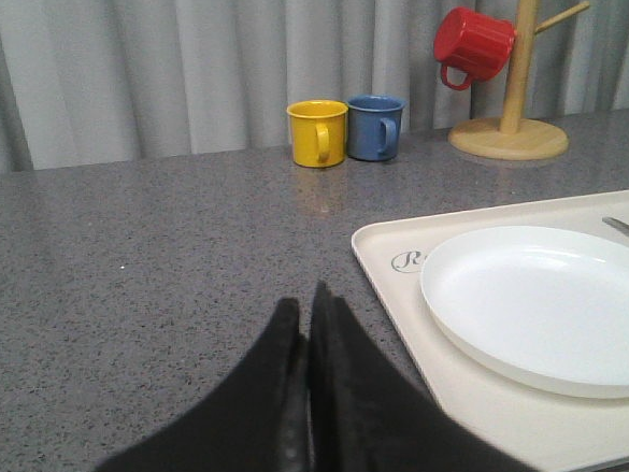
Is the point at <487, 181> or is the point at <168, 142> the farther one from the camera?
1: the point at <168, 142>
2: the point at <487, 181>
1

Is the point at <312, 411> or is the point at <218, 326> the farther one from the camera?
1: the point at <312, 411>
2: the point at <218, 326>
2

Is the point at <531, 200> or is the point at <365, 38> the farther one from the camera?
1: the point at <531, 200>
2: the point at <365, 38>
2

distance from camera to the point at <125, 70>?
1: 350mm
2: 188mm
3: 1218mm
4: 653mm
4

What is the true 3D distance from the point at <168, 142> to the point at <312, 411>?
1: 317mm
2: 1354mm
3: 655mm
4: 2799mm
3

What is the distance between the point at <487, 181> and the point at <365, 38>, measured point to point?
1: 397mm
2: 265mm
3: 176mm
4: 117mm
2

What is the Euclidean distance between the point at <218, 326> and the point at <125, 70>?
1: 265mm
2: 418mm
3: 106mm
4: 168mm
2

